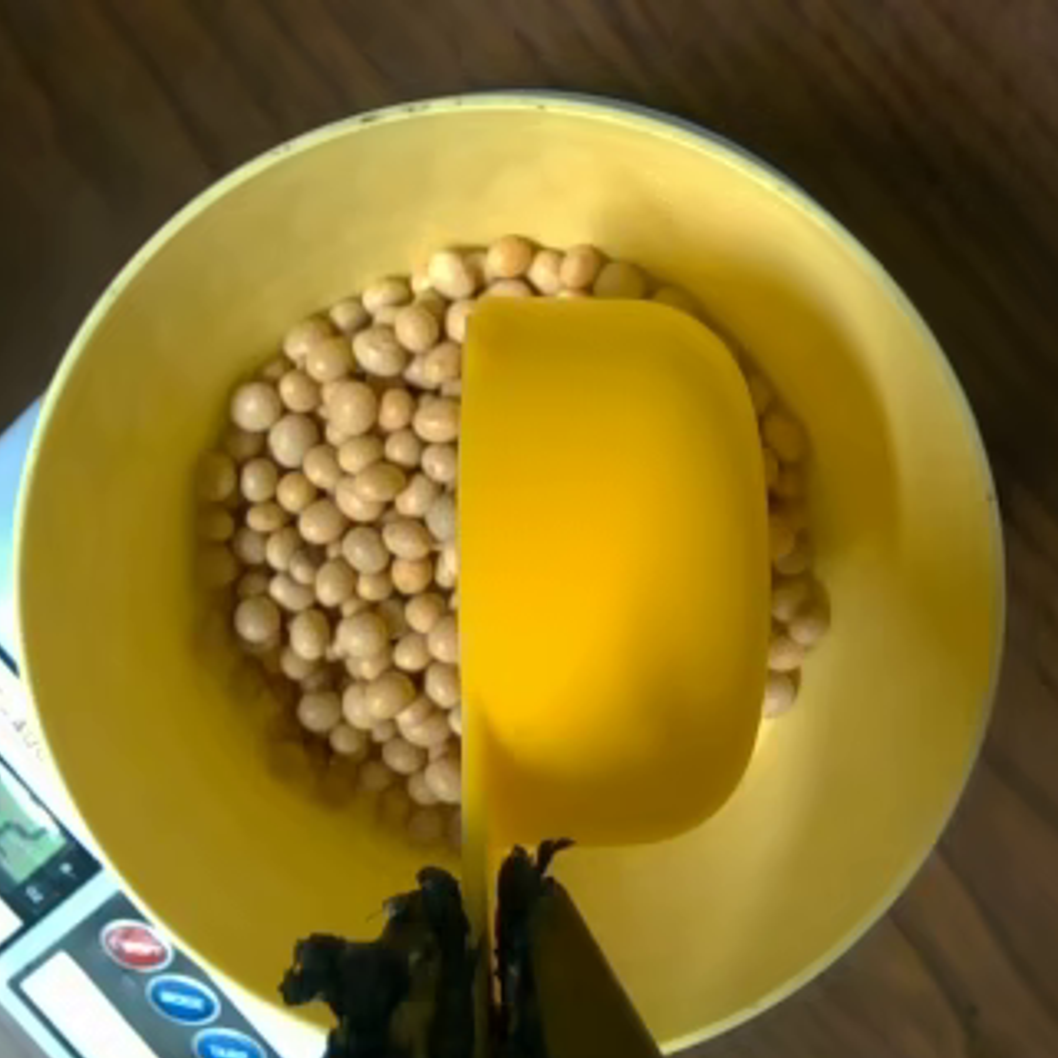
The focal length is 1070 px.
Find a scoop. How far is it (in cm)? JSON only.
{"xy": [611, 459], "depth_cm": 10.7}
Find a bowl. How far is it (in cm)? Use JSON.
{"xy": [736, 904], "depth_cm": 14.5}
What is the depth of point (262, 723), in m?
0.169
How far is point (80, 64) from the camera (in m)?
0.203
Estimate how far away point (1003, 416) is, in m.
0.197
